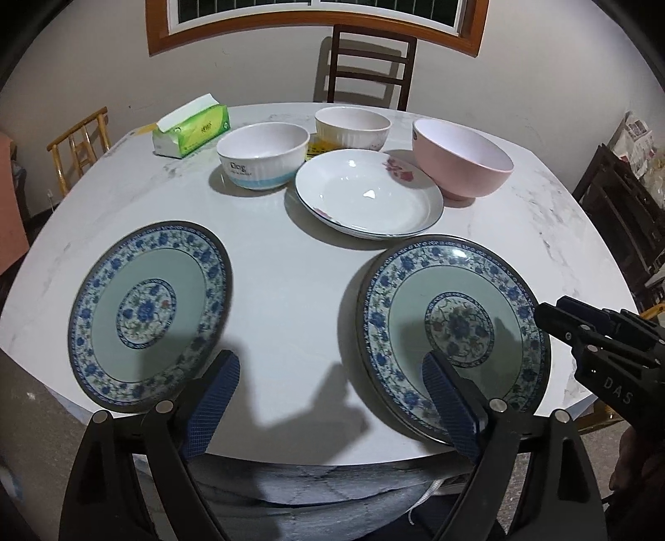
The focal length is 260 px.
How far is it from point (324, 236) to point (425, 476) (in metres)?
0.243

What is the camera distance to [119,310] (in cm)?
18.7

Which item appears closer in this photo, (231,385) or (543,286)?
(231,385)

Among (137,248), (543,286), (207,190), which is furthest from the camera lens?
(207,190)

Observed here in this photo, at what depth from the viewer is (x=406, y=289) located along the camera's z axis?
8.56 inches

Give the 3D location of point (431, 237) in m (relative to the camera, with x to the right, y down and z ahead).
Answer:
(0.099, -0.044, 0.236)

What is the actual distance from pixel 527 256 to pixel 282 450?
356mm

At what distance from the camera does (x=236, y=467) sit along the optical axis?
154 mm

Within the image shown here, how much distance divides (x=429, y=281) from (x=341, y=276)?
0.267 feet

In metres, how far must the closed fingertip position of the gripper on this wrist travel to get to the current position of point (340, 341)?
0.067

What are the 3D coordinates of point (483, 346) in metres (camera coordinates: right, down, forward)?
(0.135, 0.056, 0.191)

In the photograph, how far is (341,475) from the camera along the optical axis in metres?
0.153

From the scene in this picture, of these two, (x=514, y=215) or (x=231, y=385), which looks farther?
(x=514, y=215)

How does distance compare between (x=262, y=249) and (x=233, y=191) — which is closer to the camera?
(x=262, y=249)

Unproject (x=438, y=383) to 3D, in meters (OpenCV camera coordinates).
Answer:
(0.043, 0.040, 0.090)

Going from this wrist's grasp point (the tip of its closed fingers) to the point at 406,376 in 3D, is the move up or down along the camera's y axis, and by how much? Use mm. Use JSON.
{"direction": "down", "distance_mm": 34}

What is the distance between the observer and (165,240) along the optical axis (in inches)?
8.96

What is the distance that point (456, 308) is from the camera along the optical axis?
0.212 metres

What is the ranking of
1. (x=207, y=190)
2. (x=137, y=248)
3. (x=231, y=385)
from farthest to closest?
1. (x=207, y=190)
2. (x=137, y=248)
3. (x=231, y=385)

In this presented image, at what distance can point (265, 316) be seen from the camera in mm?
204

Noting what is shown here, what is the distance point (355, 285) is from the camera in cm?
22.7

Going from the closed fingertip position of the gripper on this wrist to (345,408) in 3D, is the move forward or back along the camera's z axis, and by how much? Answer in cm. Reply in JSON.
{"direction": "forward", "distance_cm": 3.7}

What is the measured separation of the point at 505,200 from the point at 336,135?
293 millimetres

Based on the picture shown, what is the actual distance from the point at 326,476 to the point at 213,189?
344mm

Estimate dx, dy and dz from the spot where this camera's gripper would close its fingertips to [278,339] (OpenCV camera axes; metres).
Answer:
(-0.041, 0.009, 0.063)

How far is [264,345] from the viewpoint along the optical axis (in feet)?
0.622

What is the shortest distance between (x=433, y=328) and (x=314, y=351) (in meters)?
0.100
